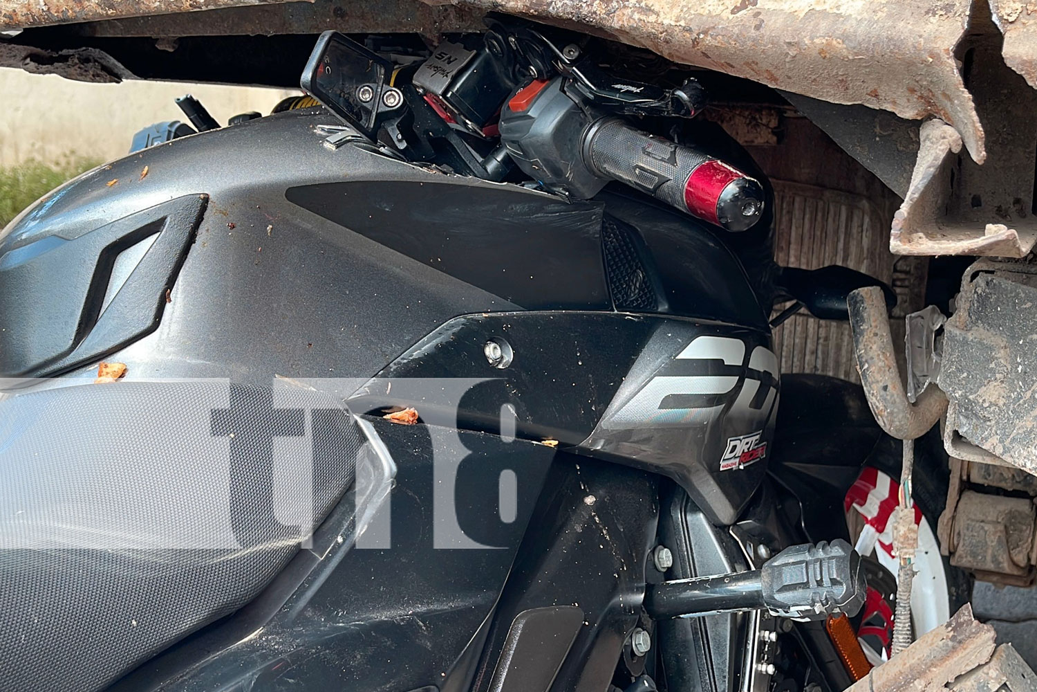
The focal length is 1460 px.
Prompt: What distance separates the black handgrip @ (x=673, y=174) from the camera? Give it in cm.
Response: approx. 105.6 centimeters

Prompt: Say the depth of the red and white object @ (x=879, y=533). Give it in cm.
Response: approx. 152.3 centimeters

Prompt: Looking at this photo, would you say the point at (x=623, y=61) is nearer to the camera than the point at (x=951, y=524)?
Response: yes

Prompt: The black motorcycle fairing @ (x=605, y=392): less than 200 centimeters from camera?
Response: yes

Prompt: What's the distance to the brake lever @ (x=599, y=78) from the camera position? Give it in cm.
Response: approx. 105.6 centimeters

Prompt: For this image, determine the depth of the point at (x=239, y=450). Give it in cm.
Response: approx. 96.4 centimeters

